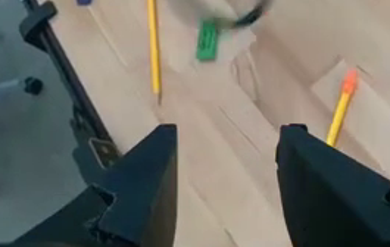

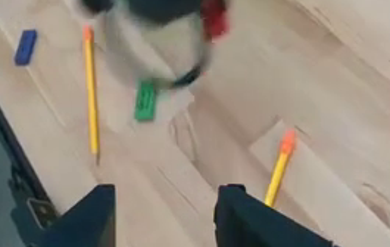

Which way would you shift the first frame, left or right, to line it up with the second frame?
left
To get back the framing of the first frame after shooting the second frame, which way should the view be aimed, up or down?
down
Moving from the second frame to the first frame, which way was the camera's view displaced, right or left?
left
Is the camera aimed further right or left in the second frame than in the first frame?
right
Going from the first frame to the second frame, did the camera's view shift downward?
no
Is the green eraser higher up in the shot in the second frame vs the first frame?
no
